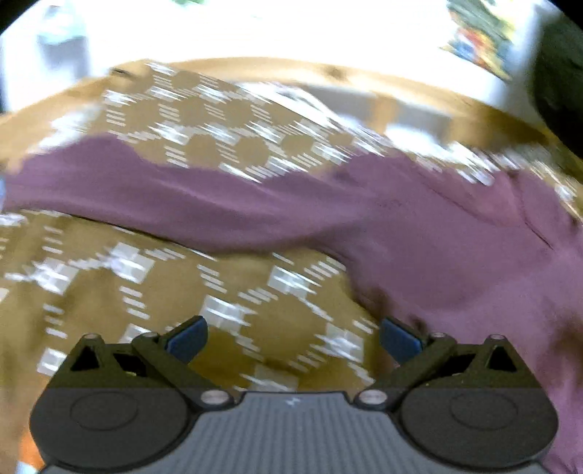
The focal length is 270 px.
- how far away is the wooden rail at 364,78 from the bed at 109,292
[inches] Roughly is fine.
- about 21 in
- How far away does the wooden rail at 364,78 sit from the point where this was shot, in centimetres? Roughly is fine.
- about 43 cm
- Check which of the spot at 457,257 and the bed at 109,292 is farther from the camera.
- the spot at 457,257
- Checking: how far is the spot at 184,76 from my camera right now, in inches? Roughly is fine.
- about 13 in
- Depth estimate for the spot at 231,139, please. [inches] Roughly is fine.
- about 13 in
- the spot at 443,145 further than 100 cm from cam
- nope
